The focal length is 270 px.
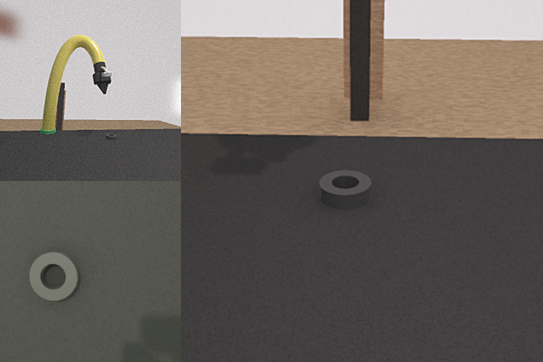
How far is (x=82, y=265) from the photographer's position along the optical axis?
1.121 feet

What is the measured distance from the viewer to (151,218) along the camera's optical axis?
330 millimetres

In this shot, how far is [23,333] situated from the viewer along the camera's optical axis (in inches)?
14.08

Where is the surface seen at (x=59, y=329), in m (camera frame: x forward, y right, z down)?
(0.353, -0.041, 0.077)

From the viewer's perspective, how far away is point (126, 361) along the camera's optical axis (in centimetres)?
35.1

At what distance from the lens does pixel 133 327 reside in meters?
0.346

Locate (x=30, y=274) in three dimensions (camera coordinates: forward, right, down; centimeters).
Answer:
(32.8, -7.4, 0.3)

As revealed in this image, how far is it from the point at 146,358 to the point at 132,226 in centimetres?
16.7

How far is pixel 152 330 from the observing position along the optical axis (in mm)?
344

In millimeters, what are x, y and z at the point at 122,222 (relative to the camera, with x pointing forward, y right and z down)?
(332, 39, -60)

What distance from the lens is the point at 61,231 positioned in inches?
13.35

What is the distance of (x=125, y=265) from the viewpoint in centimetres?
33.8

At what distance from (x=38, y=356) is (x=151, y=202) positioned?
246 millimetres

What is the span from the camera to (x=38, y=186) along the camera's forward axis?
335 millimetres
